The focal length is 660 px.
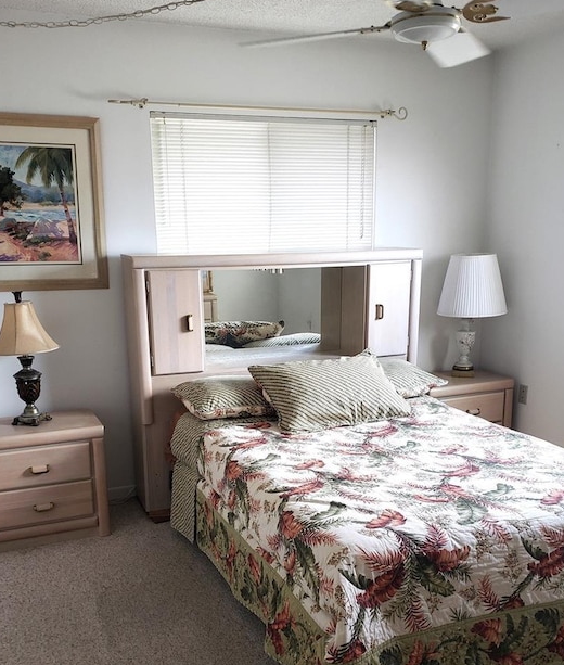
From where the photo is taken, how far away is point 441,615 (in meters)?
1.78

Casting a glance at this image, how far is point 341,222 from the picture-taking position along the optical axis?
147 inches

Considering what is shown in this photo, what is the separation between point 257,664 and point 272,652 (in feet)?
0.49

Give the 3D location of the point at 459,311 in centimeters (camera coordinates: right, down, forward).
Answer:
(99, -11, 367)

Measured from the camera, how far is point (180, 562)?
278cm

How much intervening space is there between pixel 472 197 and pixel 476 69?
730mm

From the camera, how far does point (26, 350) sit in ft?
9.39

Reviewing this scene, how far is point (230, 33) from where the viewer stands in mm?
3324

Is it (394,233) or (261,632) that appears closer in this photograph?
(261,632)

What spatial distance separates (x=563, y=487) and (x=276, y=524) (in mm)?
942

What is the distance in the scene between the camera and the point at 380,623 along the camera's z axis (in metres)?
1.69

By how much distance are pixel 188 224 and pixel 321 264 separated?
0.72 meters

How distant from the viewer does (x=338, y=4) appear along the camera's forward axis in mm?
2930

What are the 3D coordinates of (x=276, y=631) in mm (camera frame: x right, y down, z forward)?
(-18, 921, 1993)

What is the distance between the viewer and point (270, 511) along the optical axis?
208 centimetres

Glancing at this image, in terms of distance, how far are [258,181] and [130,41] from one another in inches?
35.7

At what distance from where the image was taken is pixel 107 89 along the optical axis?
10.4 ft

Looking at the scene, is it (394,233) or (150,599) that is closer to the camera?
(150,599)

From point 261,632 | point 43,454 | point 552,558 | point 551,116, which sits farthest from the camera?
point 551,116

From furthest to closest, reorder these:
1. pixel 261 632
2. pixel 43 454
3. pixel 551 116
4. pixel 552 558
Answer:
pixel 551 116, pixel 43 454, pixel 261 632, pixel 552 558

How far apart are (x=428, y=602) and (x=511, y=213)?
271 centimetres

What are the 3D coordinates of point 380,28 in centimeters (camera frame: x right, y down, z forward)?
(31, -96, 210)
